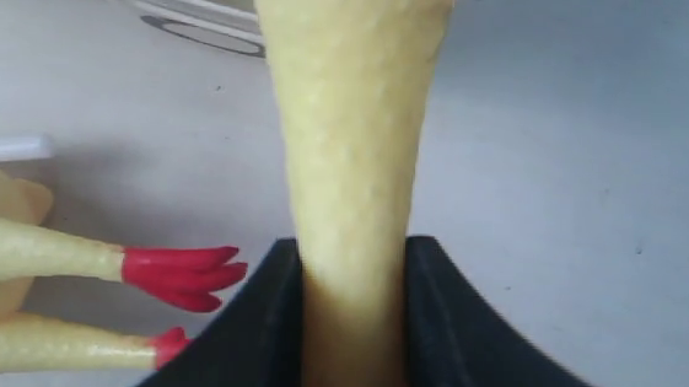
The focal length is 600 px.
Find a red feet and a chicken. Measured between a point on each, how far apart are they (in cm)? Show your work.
Red feet: at (182, 277), depth: about 22.2 cm
Chicken: at (7, 250), depth: about 21.8 cm
Offset in the image plane: about 6.2 cm
Depth offset = 22.2 - 21.8 = 0.4 cm
Straight-line distance = sqrt(offset in the image plane^2 + depth offset^2) = sqrt(6.2^2 + 0.4^2) = 6.2 cm
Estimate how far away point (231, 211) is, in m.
0.32
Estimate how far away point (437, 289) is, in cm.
9.3
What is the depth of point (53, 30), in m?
0.32
